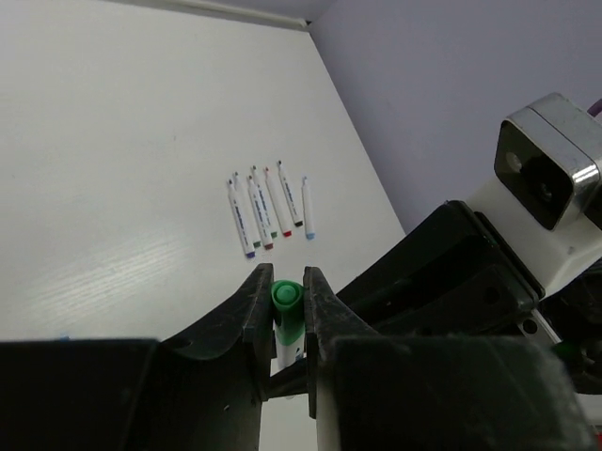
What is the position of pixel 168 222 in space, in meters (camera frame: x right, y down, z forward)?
(-0.156, -0.010, 0.425)

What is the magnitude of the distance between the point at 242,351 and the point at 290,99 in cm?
65.6

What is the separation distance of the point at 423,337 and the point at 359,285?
14.0cm

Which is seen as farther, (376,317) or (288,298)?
(376,317)

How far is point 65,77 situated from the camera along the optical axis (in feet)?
1.280

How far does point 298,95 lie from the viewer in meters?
0.695

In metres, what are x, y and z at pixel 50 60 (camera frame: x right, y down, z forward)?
(-0.268, -0.180, 0.385)

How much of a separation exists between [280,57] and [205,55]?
7.29 inches

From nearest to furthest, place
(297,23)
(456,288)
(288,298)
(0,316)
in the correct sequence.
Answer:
(288,298), (456,288), (0,316), (297,23)

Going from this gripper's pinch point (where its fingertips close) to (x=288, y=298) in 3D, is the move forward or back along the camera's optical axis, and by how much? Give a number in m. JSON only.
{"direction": "back", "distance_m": 0.026}

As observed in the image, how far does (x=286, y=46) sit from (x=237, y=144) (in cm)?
30.1

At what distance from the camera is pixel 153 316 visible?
38.0cm

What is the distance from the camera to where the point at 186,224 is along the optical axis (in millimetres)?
442

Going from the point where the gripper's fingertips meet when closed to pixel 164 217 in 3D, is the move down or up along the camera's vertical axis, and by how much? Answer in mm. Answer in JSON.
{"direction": "up", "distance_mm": 31}

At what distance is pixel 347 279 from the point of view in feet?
2.053

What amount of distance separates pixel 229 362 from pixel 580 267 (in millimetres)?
158

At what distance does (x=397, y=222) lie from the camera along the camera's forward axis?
0.816m

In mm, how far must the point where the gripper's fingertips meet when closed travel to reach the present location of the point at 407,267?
55

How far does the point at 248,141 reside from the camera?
560 mm

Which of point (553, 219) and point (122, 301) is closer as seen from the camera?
point (553, 219)

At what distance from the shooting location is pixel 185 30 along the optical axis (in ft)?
1.769

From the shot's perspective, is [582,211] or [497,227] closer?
[582,211]

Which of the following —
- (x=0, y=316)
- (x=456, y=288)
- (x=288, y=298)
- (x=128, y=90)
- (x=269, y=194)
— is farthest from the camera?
(x=269, y=194)

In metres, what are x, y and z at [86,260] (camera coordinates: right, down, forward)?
(-0.209, 0.029, 0.351)

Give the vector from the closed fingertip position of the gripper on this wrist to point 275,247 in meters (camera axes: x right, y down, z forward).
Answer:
(-0.035, 0.008, 0.381)

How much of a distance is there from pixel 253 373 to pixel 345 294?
3.72 inches

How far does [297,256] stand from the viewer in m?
0.558
